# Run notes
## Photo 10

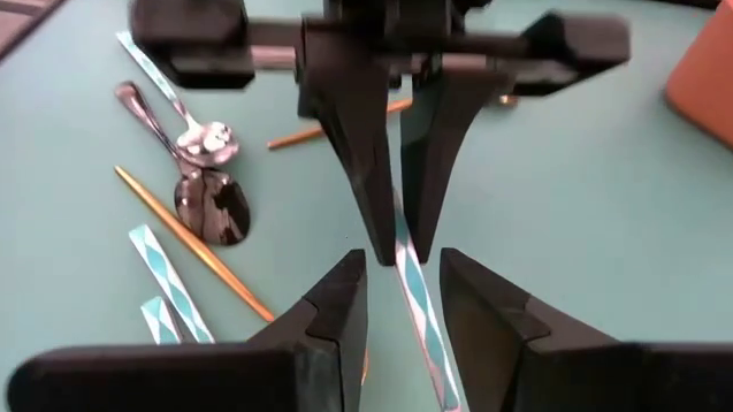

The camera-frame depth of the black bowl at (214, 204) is 22.5 centimetres.
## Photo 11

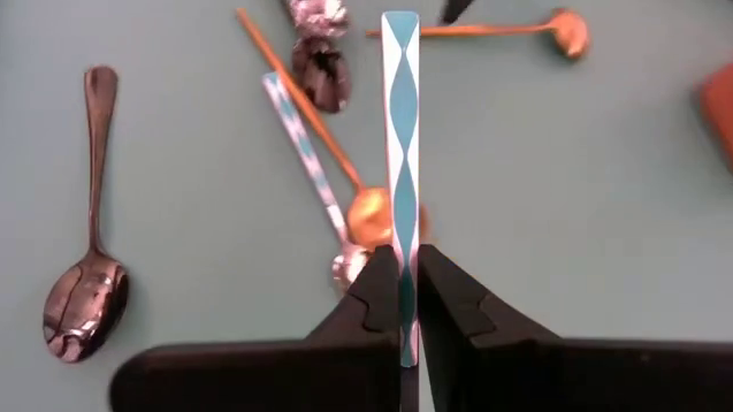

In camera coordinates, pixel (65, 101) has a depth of 22.1 centimetres.
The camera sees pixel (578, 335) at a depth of 27.2 centimetres.
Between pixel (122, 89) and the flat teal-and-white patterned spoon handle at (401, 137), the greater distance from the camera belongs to pixel (122, 89).
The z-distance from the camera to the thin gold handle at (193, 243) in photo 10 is 21.5 centimetres.
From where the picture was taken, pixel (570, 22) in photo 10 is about 13.8 centimetres away.
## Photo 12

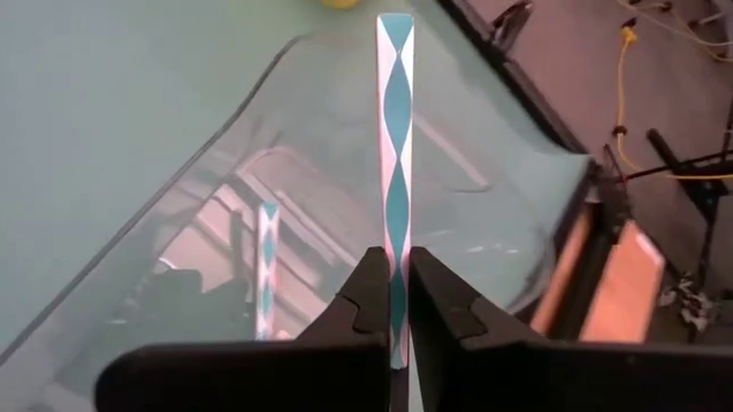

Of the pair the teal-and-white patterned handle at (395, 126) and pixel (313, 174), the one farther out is pixel (313, 174).
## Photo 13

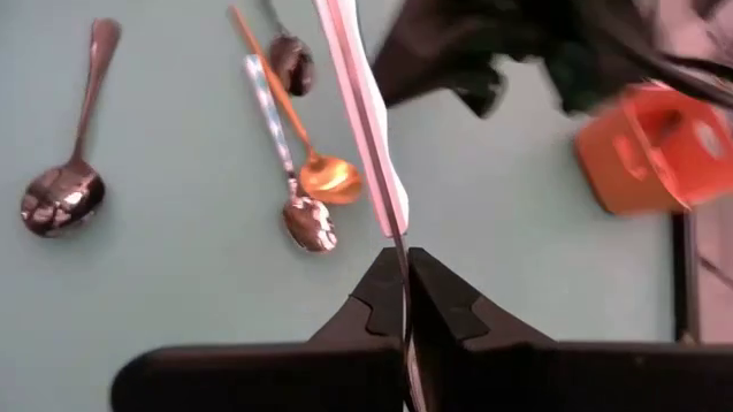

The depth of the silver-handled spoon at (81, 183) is 23.3 centimetres.
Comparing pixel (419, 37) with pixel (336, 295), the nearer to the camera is pixel (419, 37).
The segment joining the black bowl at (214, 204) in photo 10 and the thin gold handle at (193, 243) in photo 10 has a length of 2.6 centimetres.
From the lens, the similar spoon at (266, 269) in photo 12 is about 24.4 centimetres away.
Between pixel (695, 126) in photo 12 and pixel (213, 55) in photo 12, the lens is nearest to pixel (213, 55) in photo 12.
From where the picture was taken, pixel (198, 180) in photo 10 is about 23.0 centimetres away.
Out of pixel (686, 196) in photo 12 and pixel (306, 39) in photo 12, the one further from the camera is pixel (686, 196) in photo 12.
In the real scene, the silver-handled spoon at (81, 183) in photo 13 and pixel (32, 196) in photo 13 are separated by 2.5 centimetres, point to point.
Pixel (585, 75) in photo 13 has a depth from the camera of 19.1 centimetres.
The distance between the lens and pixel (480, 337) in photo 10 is 7.6 centimetres.
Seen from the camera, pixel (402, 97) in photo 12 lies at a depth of 8.7 centimetres.
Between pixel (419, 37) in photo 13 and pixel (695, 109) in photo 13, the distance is 52.1 centimetres.
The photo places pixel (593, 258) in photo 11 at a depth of 28.9 centimetres.
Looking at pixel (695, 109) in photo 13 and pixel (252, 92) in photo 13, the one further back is pixel (695, 109) in photo 13.
